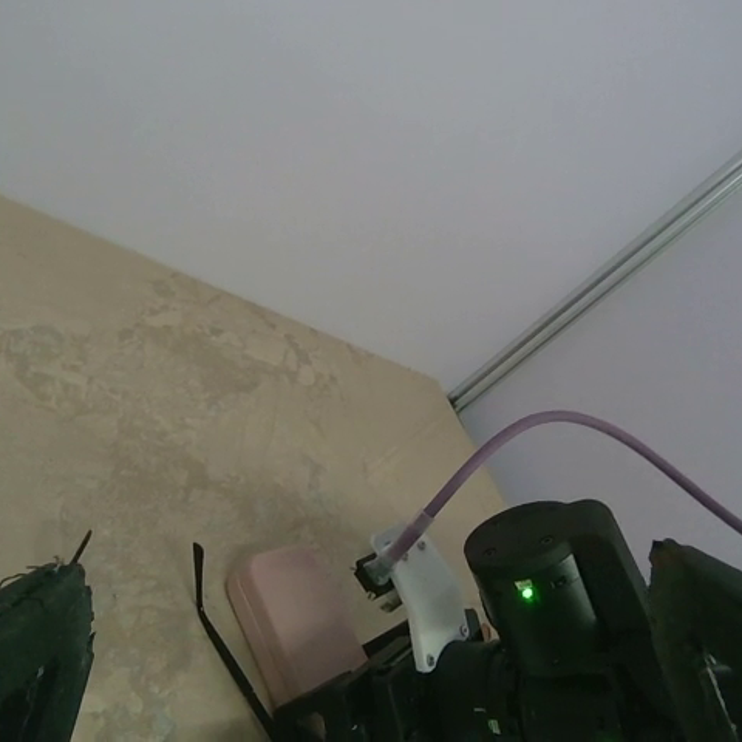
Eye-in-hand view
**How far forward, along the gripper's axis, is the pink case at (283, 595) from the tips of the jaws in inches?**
9.0 inches

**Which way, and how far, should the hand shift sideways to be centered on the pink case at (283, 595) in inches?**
2.0 inches to the left

